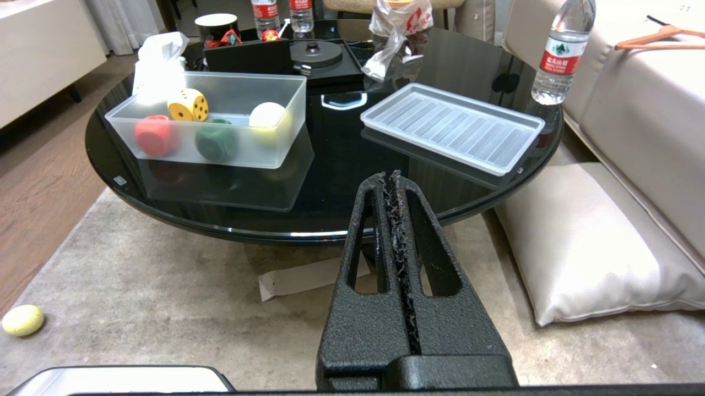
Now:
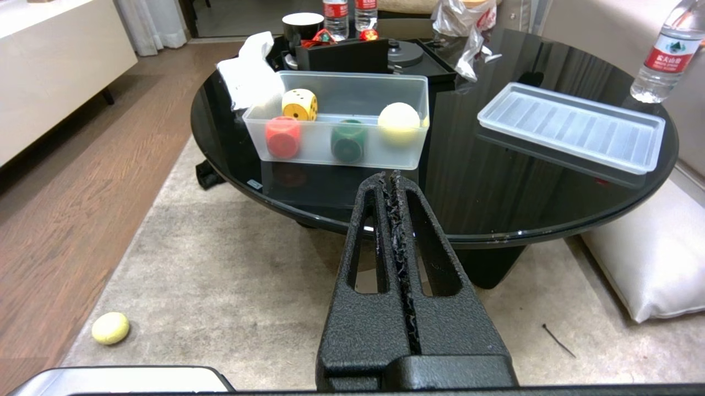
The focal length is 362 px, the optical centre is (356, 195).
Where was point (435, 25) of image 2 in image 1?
[370, 26]
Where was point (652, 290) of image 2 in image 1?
[558, 293]
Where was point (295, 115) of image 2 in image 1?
[179, 115]
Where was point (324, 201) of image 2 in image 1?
[176, 198]
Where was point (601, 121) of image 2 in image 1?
[488, 123]
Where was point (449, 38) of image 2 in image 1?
[381, 38]
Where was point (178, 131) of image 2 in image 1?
hidden
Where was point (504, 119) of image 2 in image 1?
[390, 119]
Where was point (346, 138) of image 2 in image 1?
[205, 137]
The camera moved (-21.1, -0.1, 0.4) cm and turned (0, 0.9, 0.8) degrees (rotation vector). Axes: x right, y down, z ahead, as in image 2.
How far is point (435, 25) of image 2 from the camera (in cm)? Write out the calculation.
Same point in image 1: (370, 26)
Lens distortion: small
With the camera's turn undone = (370, 26) rotated by (0, -0.9, -0.8) degrees = (362, 26)
Disparity in x = 362 − 435 = -73 px
Pixels from centre = 362 − 356 = 6 px
Depth = (focal length × move right − pixels from centre × move ahead) ÷ disparity = (362 × (-21.1) − 6 × 0.4) ÷ (-73) = (-7638.2 − 2.4) ÷ (-73) = -7640.6 ÷ (-73) = 104.7 cm
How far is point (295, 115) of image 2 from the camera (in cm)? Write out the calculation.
Same point in image 1: (179, 115)
Lens distortion: small
With the camera's turn undone = (179, 115) rotated by (0, -0.9, -0.8) degrees = (171, 117)
Disparity in x = 171 − 295 = -124 px
Pixels from centre = 171 − 356 = -185 px
Depth = (focal length × move right − pixels from centre × move ahead) ÷ disparity = (362 × (-21.1) − (-185) × 0.4) ÷ (-124) = (-7638.2 − (-74)) ÷ (-124) = -7564.2 ÷ (-124) = 61.0 cm
